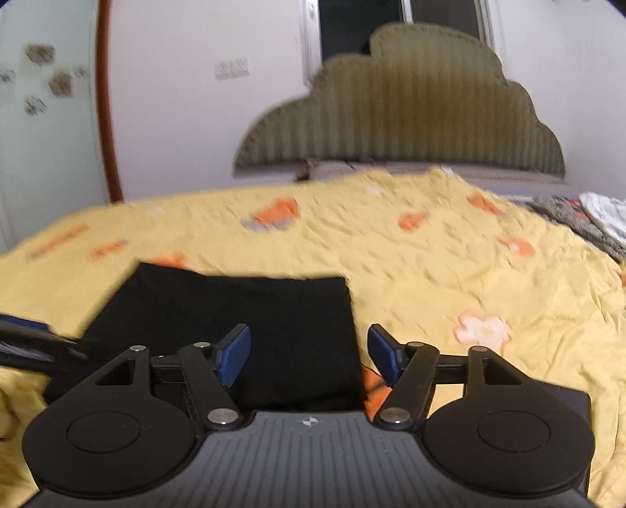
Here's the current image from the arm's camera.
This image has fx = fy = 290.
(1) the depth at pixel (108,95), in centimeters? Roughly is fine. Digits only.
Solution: 116
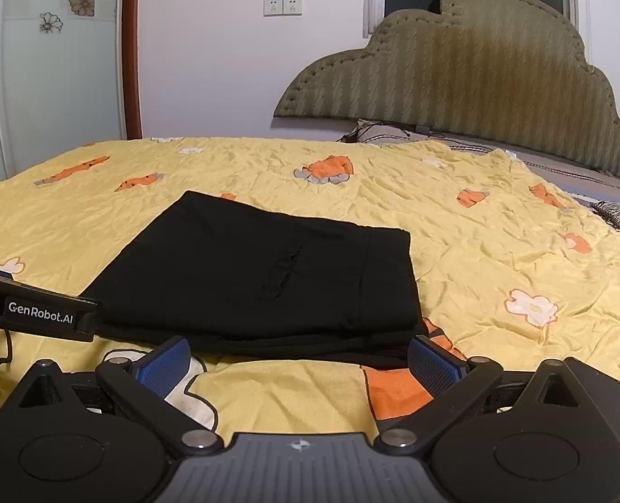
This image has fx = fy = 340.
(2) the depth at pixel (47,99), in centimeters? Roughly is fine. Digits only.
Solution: 90
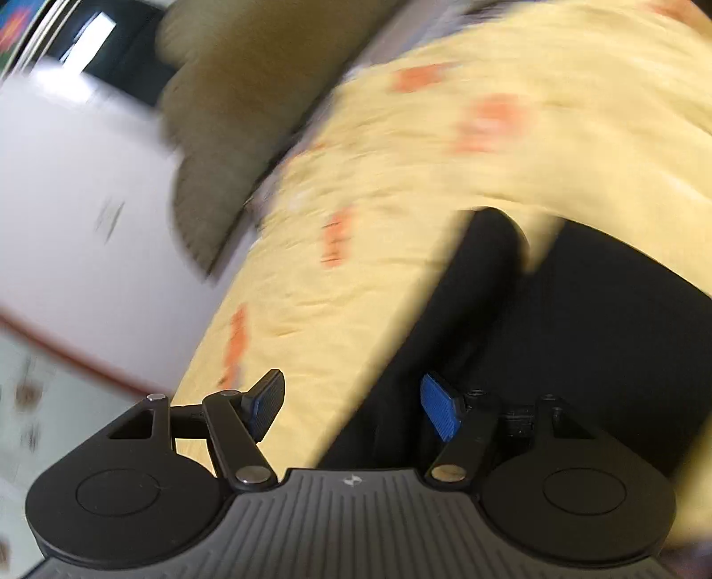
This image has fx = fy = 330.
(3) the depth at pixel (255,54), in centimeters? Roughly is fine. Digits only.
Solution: 100
